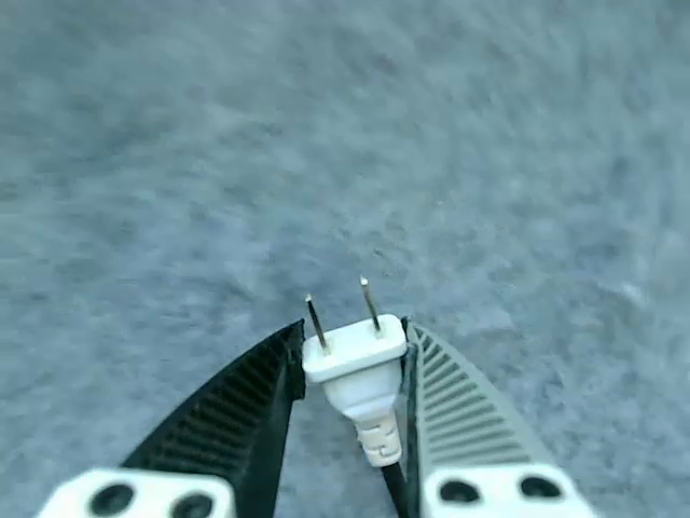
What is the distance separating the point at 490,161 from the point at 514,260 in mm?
28

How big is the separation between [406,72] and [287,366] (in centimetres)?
8.6

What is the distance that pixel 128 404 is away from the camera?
6.79 inches

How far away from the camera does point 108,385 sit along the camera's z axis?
0.173 m

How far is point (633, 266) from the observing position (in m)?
0.129

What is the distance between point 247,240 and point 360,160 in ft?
0.143

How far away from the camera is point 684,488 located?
0.133 m

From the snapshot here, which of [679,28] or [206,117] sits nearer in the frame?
[679,28]

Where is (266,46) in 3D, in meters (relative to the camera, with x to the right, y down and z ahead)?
(-0.023, -0.063, 0.144)

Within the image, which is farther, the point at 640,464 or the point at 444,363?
the point at 640,464

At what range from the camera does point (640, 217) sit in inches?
4.98

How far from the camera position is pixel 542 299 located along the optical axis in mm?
135

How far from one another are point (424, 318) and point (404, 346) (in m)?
0.030

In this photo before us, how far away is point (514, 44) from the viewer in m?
0.129

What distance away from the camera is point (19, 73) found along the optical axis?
0.544ft

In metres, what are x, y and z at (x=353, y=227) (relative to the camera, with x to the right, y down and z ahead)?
(0.002, -0.010, 0.145)

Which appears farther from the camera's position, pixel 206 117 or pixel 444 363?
pixel 206 117

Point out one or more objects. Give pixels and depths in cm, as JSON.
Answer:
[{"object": "white two-prong plug", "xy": [356, 366], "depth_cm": 11.5}]
